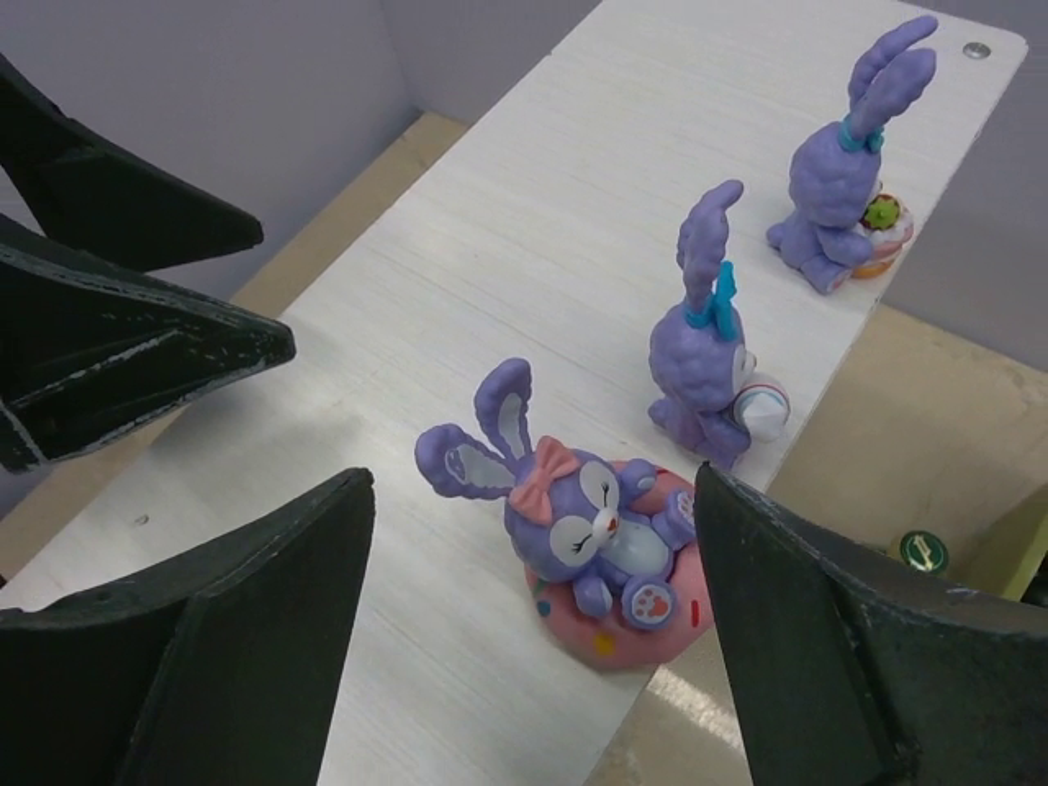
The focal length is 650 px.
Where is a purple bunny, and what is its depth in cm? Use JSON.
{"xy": [573, 528], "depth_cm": 16.8}
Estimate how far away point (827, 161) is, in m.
0.209
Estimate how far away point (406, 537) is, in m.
0.219
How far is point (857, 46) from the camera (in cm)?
30.9
